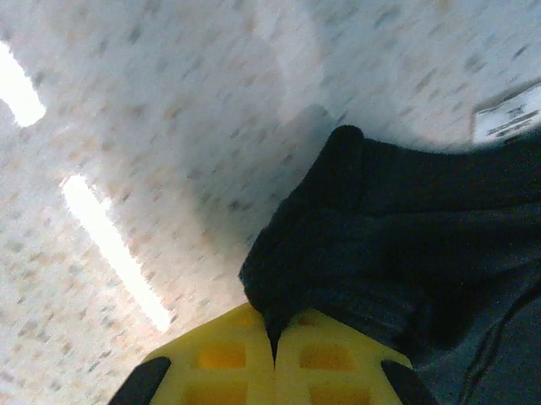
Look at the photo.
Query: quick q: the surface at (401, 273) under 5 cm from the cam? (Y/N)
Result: N.
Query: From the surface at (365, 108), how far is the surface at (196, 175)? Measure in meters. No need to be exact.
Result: 0.05 m.
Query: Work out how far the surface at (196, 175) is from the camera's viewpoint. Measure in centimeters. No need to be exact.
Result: 9 cm.
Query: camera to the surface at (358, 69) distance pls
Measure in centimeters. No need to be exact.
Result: 9 cm.
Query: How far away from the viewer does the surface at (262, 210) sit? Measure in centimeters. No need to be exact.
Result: 10 cm.
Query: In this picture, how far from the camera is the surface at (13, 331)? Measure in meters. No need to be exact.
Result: 0.10 m.
